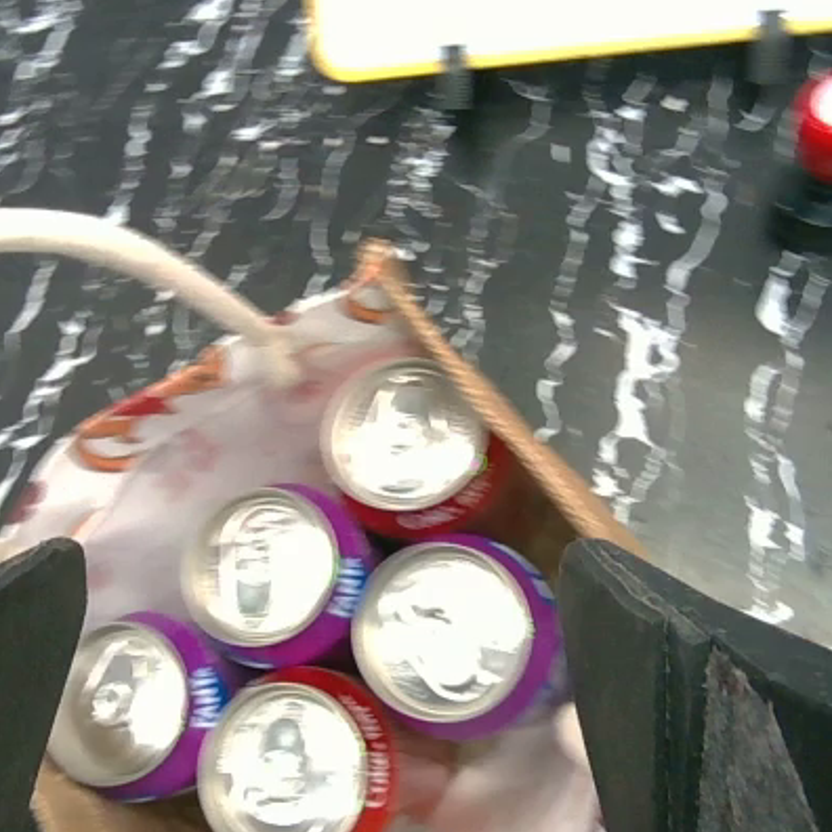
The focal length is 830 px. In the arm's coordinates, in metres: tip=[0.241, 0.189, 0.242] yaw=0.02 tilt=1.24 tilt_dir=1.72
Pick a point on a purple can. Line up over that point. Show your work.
Purple can: pixel (456, 637)
Where the gripper would land: (458, 633)
Offset right in the picture ≈ -0.001 m
Offset up in the picture ≈ -0.001 m
Picture right, in the arm's axes = (cos(yaw), sin(yaw)) = (cos(0.02), sin(0.02)) = (1.000, 0.020)
Picture up, in the arm's axes = (-sin(yaw), cos(yaw)) = (-0.020, 1.000)
Move = offset right · picture right + offset up · picture up = -0.001 · (1.000, 0.020) + (-0.001) · (-0.020, 1.000) = (-0.001, -0.001) m
New position = tip + move = (0.241, 0.189) + (-0.001, -0.001) = (0.240, 0.188) m
Length of the move = √((-0.001)² + (-0.001)²) = 0.001 m
Lined up before moving (within 0.02 m)? 0.001 < 0.02, so yes
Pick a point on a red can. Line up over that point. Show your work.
Red can: pixel (312, 780)
Where the gripper would land: (458, 633)
Offset right in the picture ≈ -0.047 m
Offset up in the picture ≈ -0.042 m
Picture right, in the arm's axes = (cos(yaw), sin(yaw)) = (cos(0.02), sin(0.02)) = (1.000, 0.020)
Picture up, in the arm's axes = (-sin(yaw), cos(yaw)) = (-0.020, 1.000)
Move = offset right · picture right + offset up · picture up = -0.047 · (1.000, 0.020) + (-0.042) · (-0.020, 1.000) = (-0.046, -0.043) m
New position = tip + move = (0.241, 0.189) + (-0.046, -0.043) = (0.195, 0.146) m
Length of the move = √((-0.046)² + (-0.043)²) = 0.063 m
Lined up before moving (within 0.02 m)? 0.063 ≥ 0.02, so no
